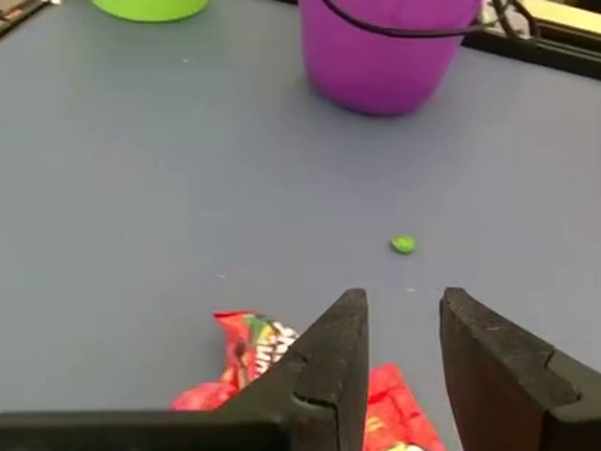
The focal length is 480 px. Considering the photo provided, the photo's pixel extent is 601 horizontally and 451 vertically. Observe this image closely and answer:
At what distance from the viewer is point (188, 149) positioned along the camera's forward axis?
0.349m

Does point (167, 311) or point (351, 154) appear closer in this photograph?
point (167, 311)

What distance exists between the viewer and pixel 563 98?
44.1cm

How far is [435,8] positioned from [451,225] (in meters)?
0.142

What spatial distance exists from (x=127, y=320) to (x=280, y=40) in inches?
12.15

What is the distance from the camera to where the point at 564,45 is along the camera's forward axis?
1.564 feet

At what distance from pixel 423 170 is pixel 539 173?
0.322ft

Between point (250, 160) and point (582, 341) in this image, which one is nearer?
point (582, 341)

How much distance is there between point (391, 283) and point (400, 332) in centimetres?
3.3

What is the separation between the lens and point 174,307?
0.873 ft

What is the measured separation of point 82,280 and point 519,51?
452 mm

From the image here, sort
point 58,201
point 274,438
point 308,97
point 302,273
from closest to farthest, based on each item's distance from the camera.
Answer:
point 274,438
point 302,273
point 58,201
point 308,97

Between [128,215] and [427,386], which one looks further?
[128,215]

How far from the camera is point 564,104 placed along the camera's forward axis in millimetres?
433

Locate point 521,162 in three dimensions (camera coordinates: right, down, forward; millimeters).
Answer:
(179, -51, 371)

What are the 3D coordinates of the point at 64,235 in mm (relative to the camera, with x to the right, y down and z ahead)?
(-134, 6, 293)

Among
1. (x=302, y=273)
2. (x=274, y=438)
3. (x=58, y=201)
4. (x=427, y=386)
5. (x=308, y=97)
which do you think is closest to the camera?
(x=274, y=438)

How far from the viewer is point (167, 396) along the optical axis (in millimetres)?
234

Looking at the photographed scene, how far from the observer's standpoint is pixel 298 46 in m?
0.455

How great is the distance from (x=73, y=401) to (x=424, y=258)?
203mm

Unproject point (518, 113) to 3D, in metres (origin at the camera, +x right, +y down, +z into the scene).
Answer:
(0.198, -0.102, 0.416)

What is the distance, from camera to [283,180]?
0.337 meters

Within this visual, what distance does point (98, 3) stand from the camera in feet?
1.492
